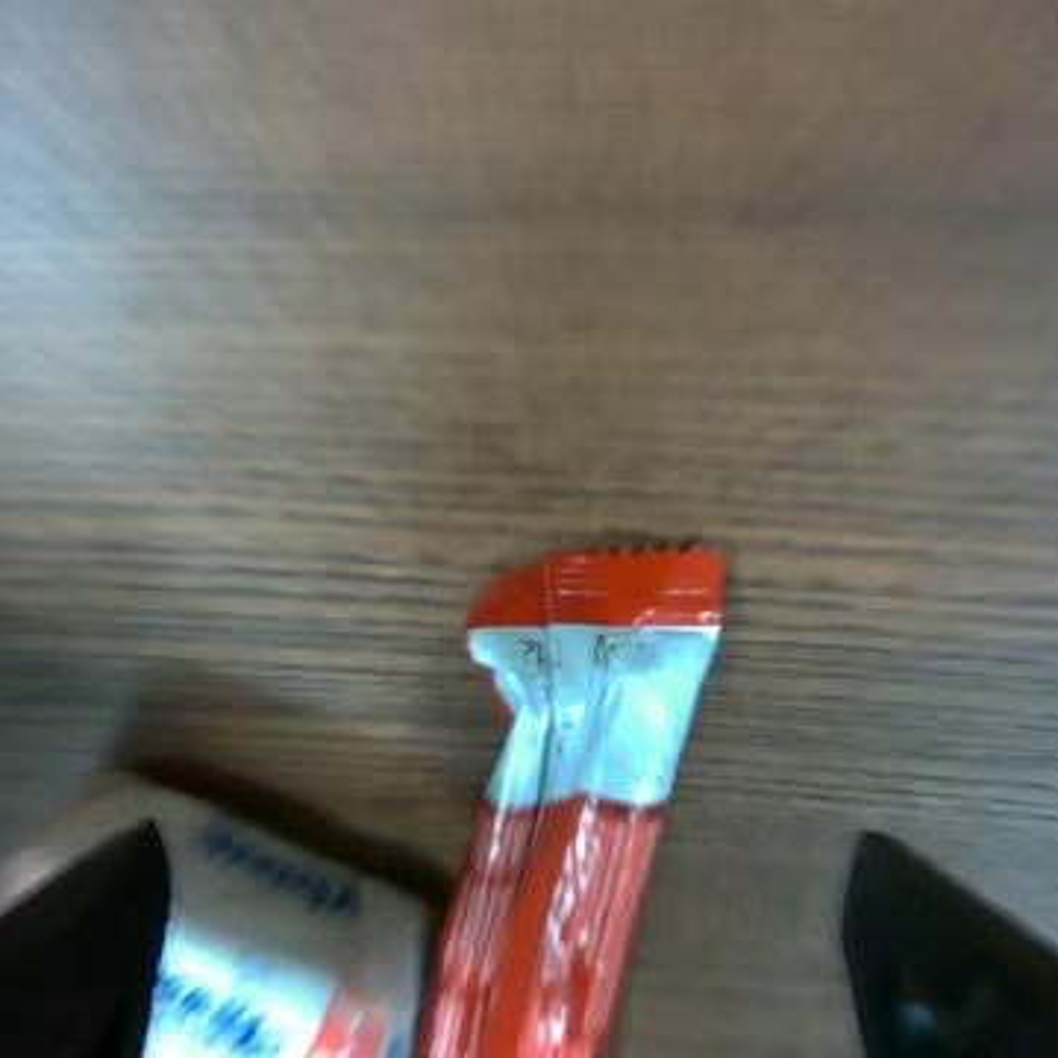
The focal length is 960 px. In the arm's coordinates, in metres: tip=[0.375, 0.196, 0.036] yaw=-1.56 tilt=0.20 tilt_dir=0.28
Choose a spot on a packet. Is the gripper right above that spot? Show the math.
Packet: at (595, 671)
Where the gripper would land: (515, 757)
Gap right in the image ≈ 0.009 m
Gap up in the image ≈ 0.012 m
Image right, in the arm's axes = (cos(yaw), sin(yaw)) = (cos(-1.56), sin(-1.56)) = (0.011, -1.000)
Image up, in the arm's axes = (-sin(yaw), cos(yaw)) = (1.000, 0.011)
Move = gap right × image right + gap up × image up = 0.009 × (0.011, -1.000) + 0.012 × (1.000, 0.011) = (0.012, -0.009) m
Target = tip + move = (0.375, 0.196) + (0.012, -0.009) = (0.387, 0.187) m
Distance to move = √(0.012² + (-0.009)²) = 0.015 m
Lined up (within 0.02 m)? 0.015 < 0.02, so yes
